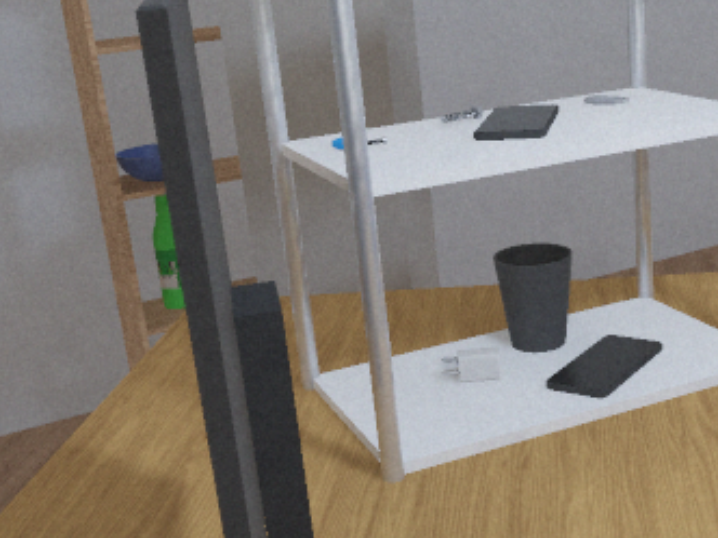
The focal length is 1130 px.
So how far away from us is the spot at x=364, y=214 in this picture? Report lengths in cm. Format: JSON
Answer: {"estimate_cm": 93}
Tell me the distance from the viewpoint to the phone at x=517, y=122. Report lengths in cm. Format: JSON
Answer: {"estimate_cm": 109}
Estimate depth: the spot at x=634, y=320. Report lengths in cm. Format: JSON
Answer: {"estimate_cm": 127}
Q: distance between the phone at x=517, y=122 and the spot at x=297, y=290? Report lengths in cm. Format: JSON
Answer: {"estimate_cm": 29}
